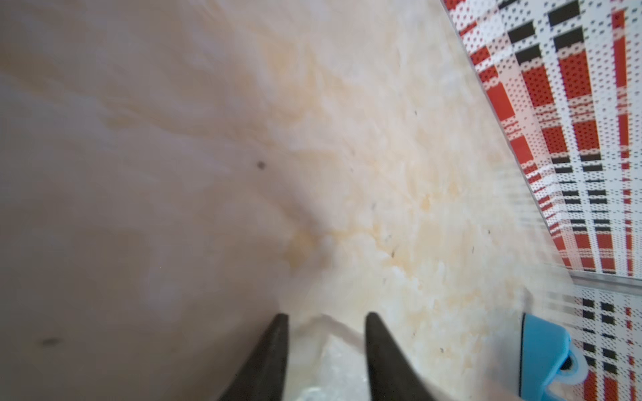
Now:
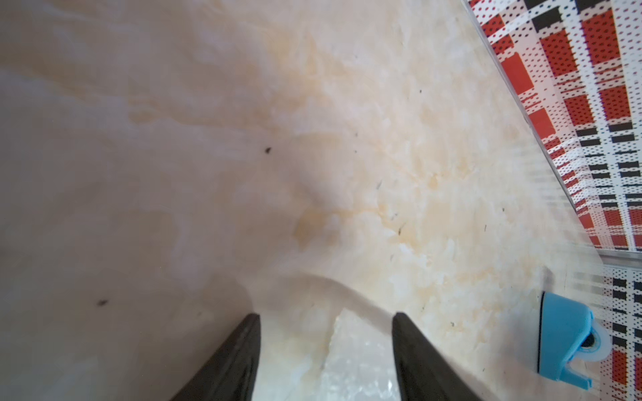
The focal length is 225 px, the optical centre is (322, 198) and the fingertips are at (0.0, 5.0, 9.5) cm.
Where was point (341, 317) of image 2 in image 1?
[328, 346]
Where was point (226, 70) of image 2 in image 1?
[221, 78]
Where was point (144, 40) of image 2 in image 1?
[133, 40]
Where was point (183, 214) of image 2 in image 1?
[163, 233]
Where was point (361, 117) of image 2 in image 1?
[358, 135]
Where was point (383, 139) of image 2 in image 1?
[379, 158]
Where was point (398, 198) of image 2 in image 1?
[392, 219]
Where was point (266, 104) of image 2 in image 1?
[261, 116]
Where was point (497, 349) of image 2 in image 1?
[482, 374]
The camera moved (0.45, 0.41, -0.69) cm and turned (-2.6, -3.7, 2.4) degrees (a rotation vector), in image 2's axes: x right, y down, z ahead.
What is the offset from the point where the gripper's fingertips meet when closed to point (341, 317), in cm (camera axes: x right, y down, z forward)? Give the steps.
Match in image 1: (328, 346)
Lens distortion: small
With the camera's turn undone = (328, 346) rotated by (2.6, 3.7, -2.4) degrees = (348, 332)
Disparity in y = 332 - 317 = 15 px
Pixels from centre = 332 - 198 = 134 px
Depth = (focal length * move down - pixels from centre * move ahead) / disparity = (225 * 0.41 - 134 * (-0.69)) / 15 = (92.25 - (-92.46)) / 15 = 184.71 / 15 = 12.3 cm
Right of the camera ≈ 1.0 cm
Down from the camera ≈ 6.1 cm
Offset = (right, down, depth) - fingertips = (1.0, 6.1, 12.3) - (0.0, 5.0, 9.5) = (1.0, 1.1, 2.8) cm
If I closed now, would that point be between the fingertips? no
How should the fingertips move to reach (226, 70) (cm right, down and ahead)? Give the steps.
Match in image 1: (221, 78)
Lens distortion: small
With the camera's turn undone = (221, 78) rotated by (2.6, 3.7, -2.4) degrees = (231, 72)
Disparity in x = 231 - 226 = 5 px, too small to triangulate
Depth ≈ 9.4 cm
Right of the camera ≈ -4.0 cm
Down from the camera ≈ -5.0 cm
Offset = (right, down, depth) - fingertips = (-4.0, -5.0, 9.4) - (0.0, 5.0, 9.5) = (-4.0, -10.0, -0.1) cm
If I closed now, would that point be between the fingertips? no
